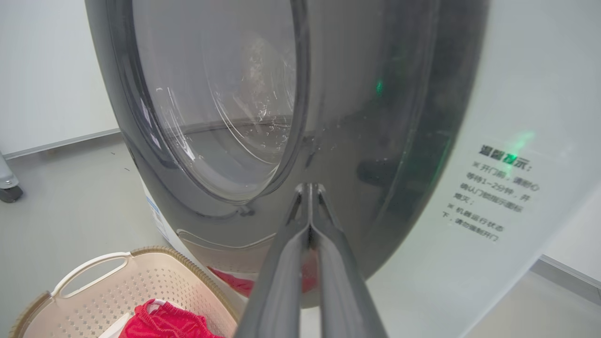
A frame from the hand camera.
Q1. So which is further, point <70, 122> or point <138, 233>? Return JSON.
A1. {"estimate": "point <70, 122>"}

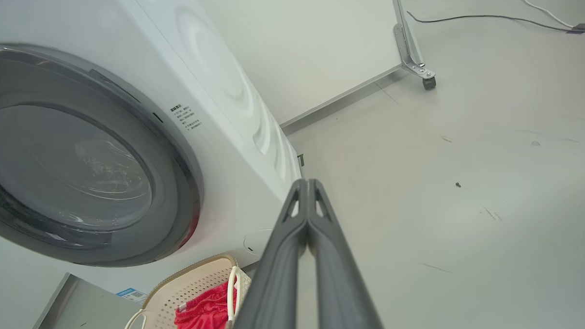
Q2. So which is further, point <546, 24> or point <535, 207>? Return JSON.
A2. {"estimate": "point <546, 24>"}

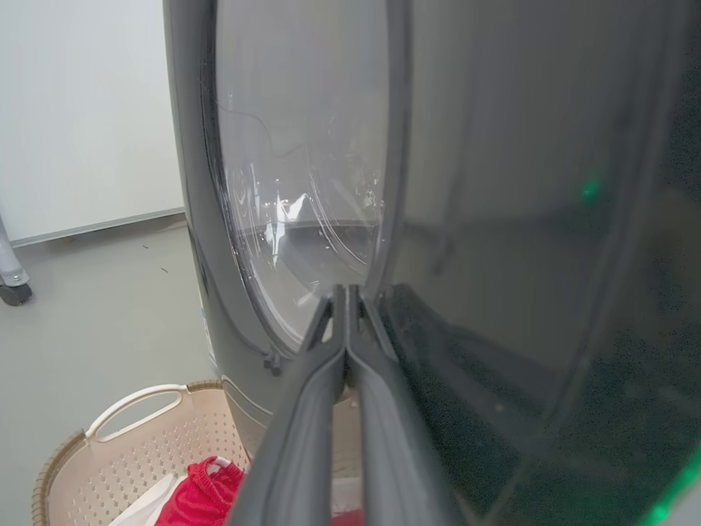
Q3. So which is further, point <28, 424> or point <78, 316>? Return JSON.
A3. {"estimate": "point <78, 316>"}

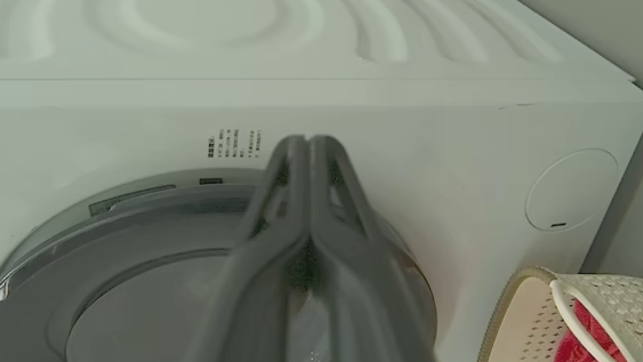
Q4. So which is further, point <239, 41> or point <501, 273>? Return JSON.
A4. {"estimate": "point <501, 273>"}

